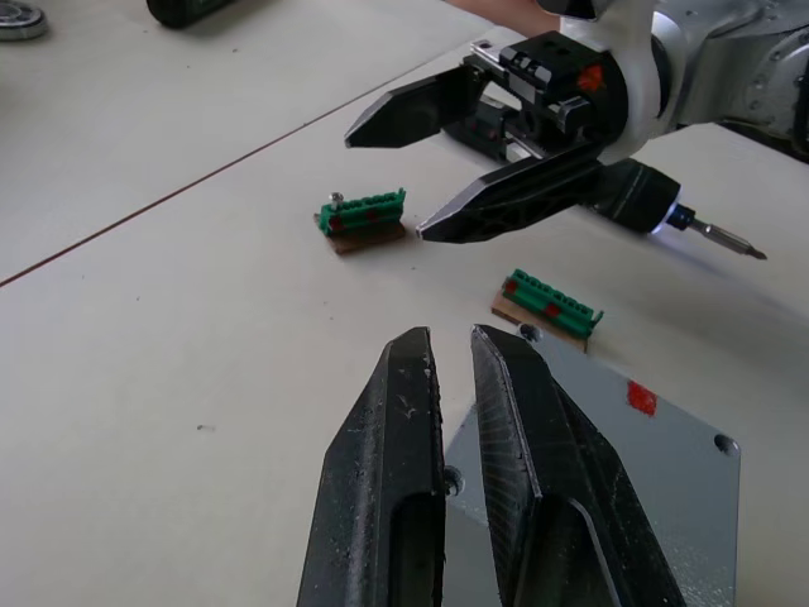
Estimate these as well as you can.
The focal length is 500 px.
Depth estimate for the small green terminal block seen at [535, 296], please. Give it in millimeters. Approximately 242 mm.
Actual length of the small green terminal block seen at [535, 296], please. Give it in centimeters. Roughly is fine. Around 5 cm long.
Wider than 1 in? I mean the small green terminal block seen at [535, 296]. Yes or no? no
